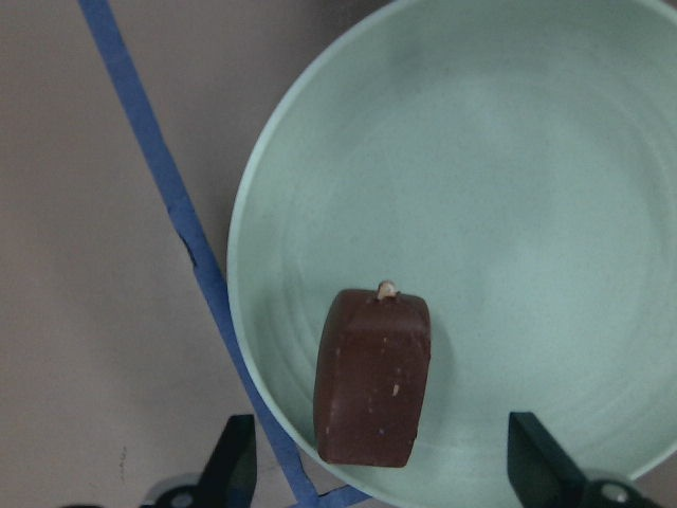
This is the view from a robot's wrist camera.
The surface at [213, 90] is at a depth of 18 cm.
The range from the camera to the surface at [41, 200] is 19 cm.
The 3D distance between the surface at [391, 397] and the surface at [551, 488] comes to 6 cm.
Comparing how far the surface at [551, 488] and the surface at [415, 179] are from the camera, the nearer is the surface at [551, 488].
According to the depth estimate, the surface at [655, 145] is 18 cm from the camera.
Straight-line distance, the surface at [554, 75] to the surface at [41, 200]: 20 cm.
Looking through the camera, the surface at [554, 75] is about 18 cm away.
